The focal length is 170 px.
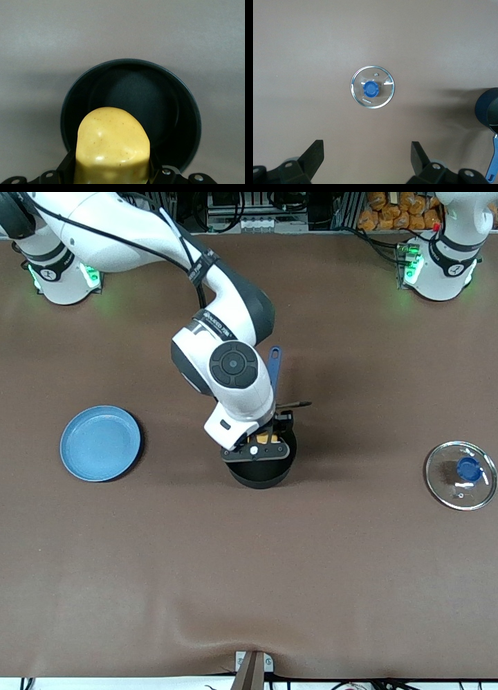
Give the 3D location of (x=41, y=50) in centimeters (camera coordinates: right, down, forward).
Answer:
(-14.1, -7.2, 29.1)

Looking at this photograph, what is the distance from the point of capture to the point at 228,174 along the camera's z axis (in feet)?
0.941

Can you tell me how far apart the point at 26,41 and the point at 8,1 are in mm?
69

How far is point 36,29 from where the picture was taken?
0.938ft

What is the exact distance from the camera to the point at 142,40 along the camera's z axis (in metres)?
0.265

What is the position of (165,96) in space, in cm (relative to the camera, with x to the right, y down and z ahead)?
(6.9, 0.7, 27.0)

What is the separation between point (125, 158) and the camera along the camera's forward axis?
0.126 meters

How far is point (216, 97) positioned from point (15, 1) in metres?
0.367

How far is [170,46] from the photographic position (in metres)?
0.261

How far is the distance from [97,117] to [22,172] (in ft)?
1.004

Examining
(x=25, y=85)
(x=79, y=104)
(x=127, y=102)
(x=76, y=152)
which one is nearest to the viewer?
(x=76, y=152)

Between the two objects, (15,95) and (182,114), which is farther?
(15,95)

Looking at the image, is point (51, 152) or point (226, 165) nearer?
point (226, 165)

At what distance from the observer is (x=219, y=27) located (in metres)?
0.246

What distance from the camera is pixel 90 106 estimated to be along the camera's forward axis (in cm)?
28.2

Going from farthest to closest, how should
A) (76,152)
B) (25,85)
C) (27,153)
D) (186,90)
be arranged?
(27,153) > (25,85) > (186,90) > (76,152)

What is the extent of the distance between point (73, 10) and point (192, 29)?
0.620ft

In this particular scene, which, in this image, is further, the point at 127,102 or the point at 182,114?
the point at 127,102

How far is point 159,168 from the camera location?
118mm

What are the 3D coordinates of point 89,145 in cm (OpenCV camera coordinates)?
(-2.6, 4.3, 13.4)

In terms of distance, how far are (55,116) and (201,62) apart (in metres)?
0.269

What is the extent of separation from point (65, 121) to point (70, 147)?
0.100 feet

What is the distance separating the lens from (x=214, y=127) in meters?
0.275
